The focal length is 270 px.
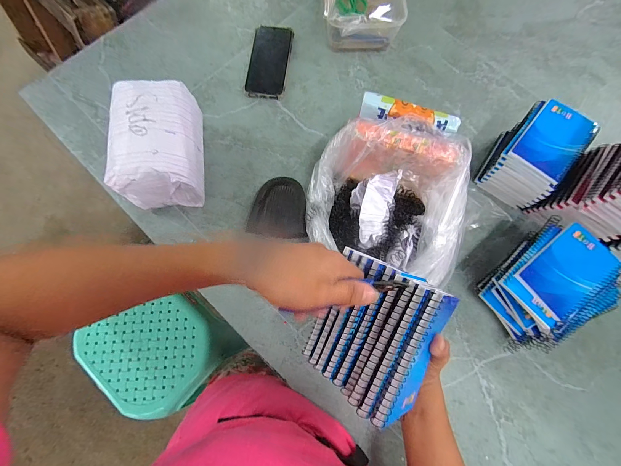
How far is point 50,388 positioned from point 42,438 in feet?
0.654

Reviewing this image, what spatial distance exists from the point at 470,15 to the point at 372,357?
786mm

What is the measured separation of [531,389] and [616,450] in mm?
142

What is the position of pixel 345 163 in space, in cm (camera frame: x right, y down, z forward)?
(5.7, -11.4, 44.5)

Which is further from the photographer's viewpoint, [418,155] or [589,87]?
[589,87]

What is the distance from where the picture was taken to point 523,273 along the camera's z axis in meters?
0.372

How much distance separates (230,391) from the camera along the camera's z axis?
1.366ft

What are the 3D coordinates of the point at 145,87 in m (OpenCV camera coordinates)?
(-0.250, -0.221, 0.413)

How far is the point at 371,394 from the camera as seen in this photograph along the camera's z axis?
24.6cm

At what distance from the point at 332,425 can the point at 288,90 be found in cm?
58.4

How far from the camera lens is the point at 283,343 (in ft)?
1.413

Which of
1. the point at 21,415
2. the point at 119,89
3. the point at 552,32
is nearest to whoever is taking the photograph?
the point at 119,89

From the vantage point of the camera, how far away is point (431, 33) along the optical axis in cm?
60.9

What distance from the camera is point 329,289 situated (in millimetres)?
213

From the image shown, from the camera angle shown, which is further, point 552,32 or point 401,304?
point 552,32

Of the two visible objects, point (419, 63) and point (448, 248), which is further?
point (419, 63)

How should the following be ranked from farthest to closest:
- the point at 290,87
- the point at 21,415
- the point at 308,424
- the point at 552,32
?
the point at 21,415 → the point at 552,32 → the point at 290,87 → the point at 308,424

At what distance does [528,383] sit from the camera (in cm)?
42.0

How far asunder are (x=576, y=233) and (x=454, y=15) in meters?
0.553

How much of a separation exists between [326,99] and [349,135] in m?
0.188

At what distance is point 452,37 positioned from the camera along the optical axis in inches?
23.87

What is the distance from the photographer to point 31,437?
3.862 feet

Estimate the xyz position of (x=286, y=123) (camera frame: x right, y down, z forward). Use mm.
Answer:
(-47, -214, 533)
